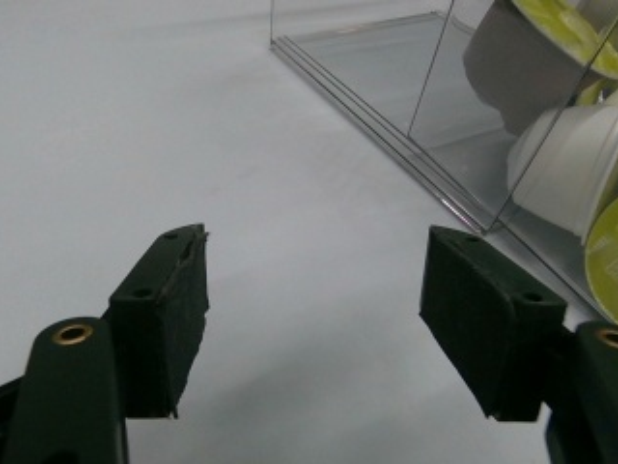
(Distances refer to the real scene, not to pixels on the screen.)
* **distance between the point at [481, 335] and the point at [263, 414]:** 6.8 cm
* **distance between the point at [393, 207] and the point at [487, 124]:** 4.8 cm
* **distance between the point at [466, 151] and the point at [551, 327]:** 11.9 cm
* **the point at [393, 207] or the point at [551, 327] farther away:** the point at [393, 207]
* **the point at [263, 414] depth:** 11.9 cm
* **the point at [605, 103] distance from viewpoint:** 14.3 cm
